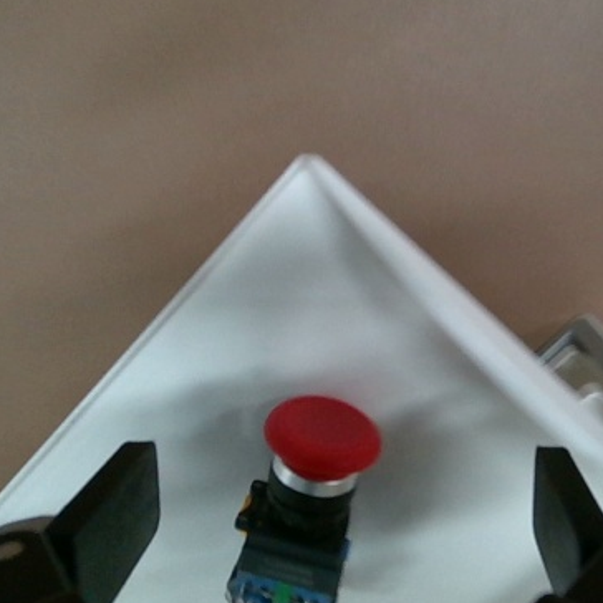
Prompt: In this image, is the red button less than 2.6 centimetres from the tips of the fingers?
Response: No.

